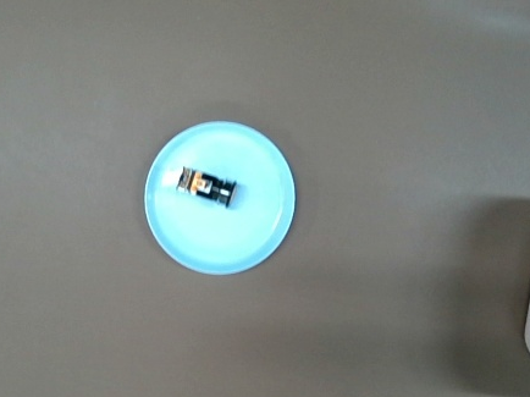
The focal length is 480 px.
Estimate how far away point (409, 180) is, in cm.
59.4
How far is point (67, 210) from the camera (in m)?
0.609
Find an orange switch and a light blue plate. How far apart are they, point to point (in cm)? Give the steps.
Orange switch: at (209, 185), depth ≈ 56.0 cm
Light blue plate: at (250, 224), depth ≈ 59.9 cm
Difference across the image ≈ 6.8 cm
Depth difference = 59.9 - 56.0 = 3.9 cm
Distance = sqrt(difference across the image^2 + depth difference^2) = sqrt(6.8^2 + 3.9^2) = 7.8 cm
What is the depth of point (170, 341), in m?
0.622
